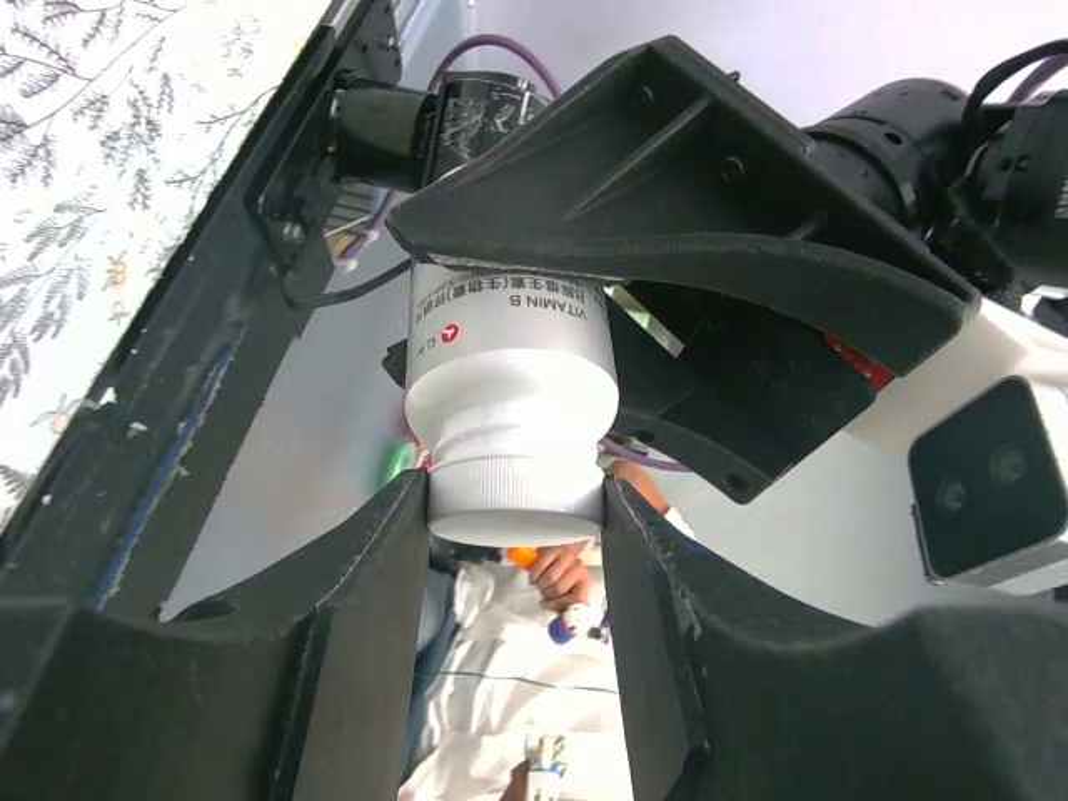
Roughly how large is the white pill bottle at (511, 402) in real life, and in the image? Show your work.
True span ≈ 6.1 cm
Opposite edges: (505, 547), (518, 273)
Span in the image = √((518 - 505)² + (547 - 273)²) = 274 px
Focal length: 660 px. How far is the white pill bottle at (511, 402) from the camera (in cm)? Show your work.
Distance from the camera = focal length · true span / span in the image = 660 · 6.1 / 274 = 14.7 cm
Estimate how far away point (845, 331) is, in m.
0.15
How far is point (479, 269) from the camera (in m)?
0.14
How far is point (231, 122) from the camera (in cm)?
31.5
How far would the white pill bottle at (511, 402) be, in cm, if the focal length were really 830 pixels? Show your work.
Distance from the camera = focal length · true span / span in the image = 830 · 6.1 / 274 = 18.5 cm
